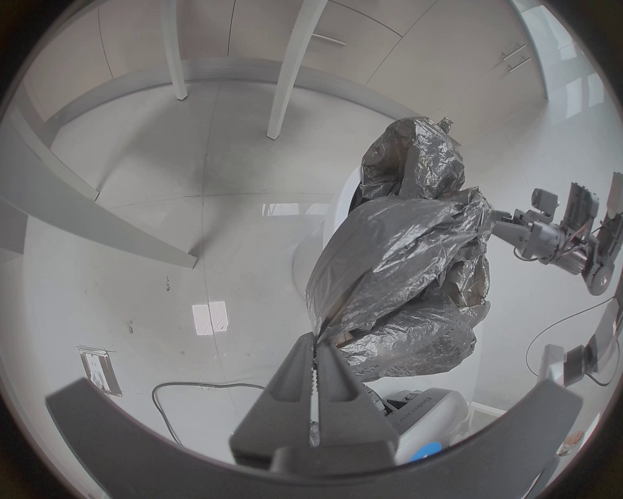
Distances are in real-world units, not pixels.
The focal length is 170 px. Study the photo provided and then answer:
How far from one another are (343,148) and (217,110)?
0.41 m

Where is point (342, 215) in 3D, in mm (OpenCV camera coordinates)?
(23, -25, 121)

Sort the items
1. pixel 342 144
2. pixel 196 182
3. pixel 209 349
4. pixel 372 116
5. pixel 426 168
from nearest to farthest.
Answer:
pixel 426 168 < pixel 209 349 < pixel 196 182 < pixel 342 144 < pixel 372 116

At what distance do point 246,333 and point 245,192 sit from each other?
0.30 metres

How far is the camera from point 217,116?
35.5 centimetres

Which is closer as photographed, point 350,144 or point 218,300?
point 218,300

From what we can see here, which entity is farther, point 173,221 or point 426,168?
point 173,221

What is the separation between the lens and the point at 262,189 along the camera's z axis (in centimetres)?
37.0

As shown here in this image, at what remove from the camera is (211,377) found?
255 mm

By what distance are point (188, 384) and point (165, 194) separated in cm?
40.7

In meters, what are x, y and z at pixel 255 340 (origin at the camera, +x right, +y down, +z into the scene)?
(-0.113, 0.183, 0.303)

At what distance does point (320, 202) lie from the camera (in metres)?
0.42

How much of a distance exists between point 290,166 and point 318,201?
0.12 m

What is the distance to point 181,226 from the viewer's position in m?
0.29

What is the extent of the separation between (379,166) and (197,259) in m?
0.34

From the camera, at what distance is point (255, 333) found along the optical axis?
0.31 metres

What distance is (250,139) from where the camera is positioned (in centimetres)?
38.0

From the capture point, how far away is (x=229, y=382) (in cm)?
26.4

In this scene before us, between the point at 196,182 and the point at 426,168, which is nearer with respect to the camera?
the point at 426,168

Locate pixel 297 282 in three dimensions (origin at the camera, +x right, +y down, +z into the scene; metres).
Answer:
(-0.030, 0.071, 0.358)

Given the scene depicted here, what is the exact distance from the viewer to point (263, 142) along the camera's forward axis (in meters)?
0.39

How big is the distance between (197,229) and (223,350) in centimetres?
24.8

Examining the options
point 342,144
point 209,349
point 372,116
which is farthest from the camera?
point 372,116
